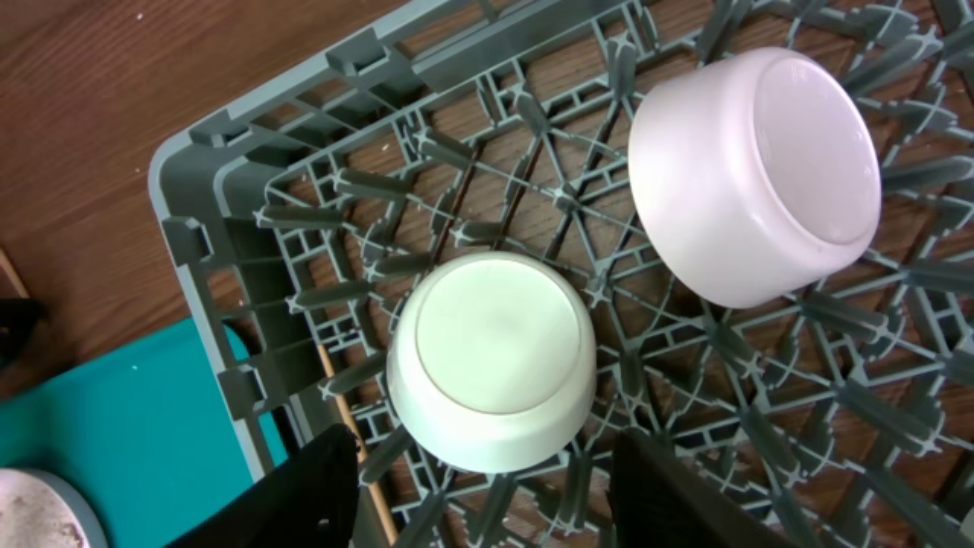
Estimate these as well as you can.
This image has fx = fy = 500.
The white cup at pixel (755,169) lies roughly 15 centimetres from the fingertips.
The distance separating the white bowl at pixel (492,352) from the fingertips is 14 centimetres.
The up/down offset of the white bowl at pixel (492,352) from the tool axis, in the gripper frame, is 6 centimetres down.
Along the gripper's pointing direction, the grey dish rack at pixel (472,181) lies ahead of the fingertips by 26 centimetres.
